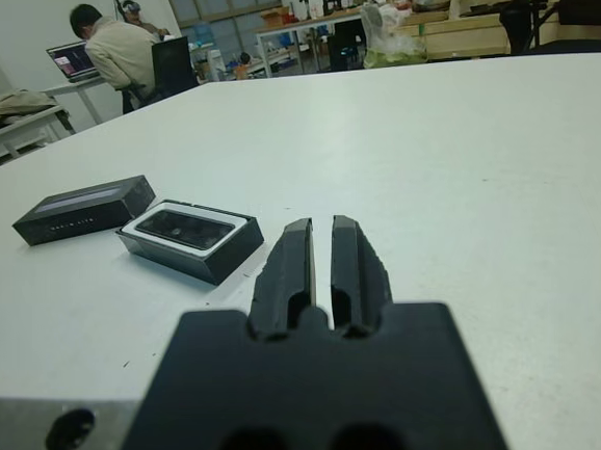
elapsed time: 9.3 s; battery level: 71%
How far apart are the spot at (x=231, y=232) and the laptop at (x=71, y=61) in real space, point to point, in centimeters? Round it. 323
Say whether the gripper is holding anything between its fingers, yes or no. No
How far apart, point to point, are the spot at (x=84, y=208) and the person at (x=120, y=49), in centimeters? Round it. 219
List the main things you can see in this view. A dark gripper, a white table with two small dark boxes, and people, chairs, a laptop and cluttered desks in the background.
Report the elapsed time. 9.3 s
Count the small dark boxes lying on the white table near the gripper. Two
